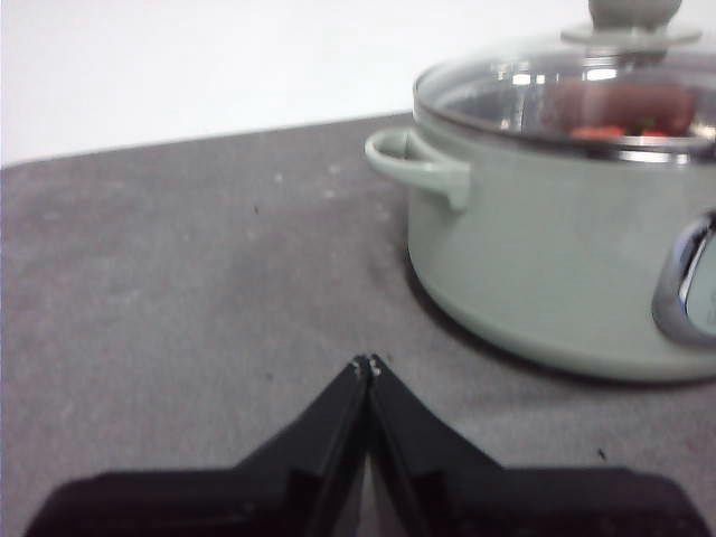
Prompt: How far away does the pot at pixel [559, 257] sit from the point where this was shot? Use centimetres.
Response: 23.4 cm

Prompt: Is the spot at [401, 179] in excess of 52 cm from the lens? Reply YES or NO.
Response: NO

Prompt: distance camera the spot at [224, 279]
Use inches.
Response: 15.9 in

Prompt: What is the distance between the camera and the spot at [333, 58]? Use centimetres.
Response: 74.3 cm

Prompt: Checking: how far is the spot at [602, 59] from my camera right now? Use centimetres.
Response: 28.1 cm

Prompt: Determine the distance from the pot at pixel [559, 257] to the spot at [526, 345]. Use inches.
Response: 2.3 in

